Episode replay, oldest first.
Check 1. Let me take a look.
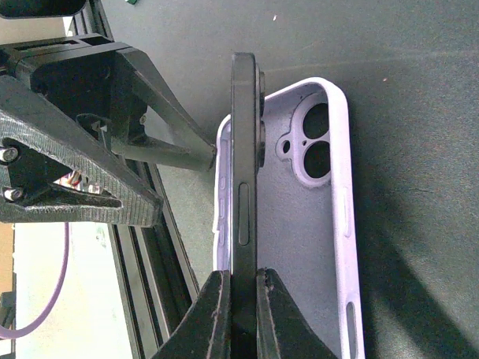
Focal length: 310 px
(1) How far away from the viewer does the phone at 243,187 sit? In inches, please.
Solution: 3.5 inches
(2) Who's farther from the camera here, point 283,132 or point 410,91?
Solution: point 283,132
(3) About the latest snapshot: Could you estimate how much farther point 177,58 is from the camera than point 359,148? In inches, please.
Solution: 4.6 inches
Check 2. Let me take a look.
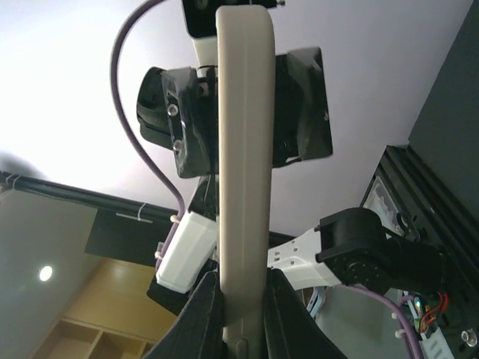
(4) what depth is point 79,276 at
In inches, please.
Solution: 142.6 inches
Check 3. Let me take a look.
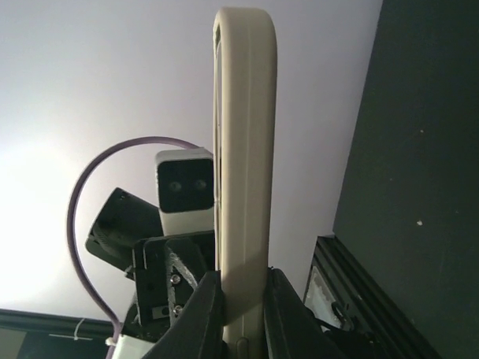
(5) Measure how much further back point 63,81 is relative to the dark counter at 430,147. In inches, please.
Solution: 9.1 inches
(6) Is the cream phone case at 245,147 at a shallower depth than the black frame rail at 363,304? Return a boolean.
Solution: true
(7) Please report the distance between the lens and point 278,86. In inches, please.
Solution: 24.9 inches
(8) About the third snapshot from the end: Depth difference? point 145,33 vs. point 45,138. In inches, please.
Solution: 7.1 inches
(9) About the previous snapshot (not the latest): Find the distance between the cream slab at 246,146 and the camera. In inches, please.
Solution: 2.6 inches
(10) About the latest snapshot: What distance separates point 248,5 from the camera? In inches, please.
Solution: 23.2 inches
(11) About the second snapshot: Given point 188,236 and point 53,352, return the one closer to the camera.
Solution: point 188,236
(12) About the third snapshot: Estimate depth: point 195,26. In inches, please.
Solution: 23.4 inches
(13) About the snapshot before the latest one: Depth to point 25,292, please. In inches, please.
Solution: 117.2 inches
